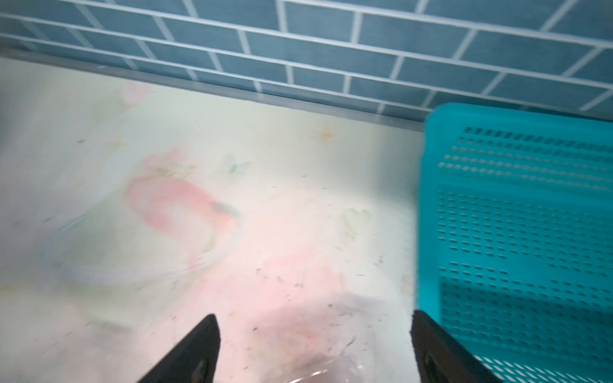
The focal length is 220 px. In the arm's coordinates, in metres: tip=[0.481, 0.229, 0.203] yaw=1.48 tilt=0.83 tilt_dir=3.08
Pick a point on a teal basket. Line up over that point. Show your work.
Teal basket: pixel (516, 282)
Where the gripper would land: (314, 297)
Gap right in the picture: about 0.257 m
Gap up in the picture: about 0.020 m
Picture right, in the arm's axes = (cos(yaw), sin(yaw)) = (cos(1.48), sin(1.48)) = (0.091, 0.996)
Picture up, in the arm's axes = (-sin(yaw), cos(yaw)) = (-0.996, 0.091)
Move = gap right * picture right + gap up * picture up = 0.257 * (0.091, 0.996) + 0.020 * (-0.996, 0.091) = (0.003, 0.258) m
New position = tip + move = (0.481, 0.229) + (0.003, 0.258) = (0.484, 0.487) m
Length of the move = sqrt(0.003^2 + 0.258^2) = 0.258 m
Lined up already (within 0.02 m)? 0.258 >= 0.02, so no
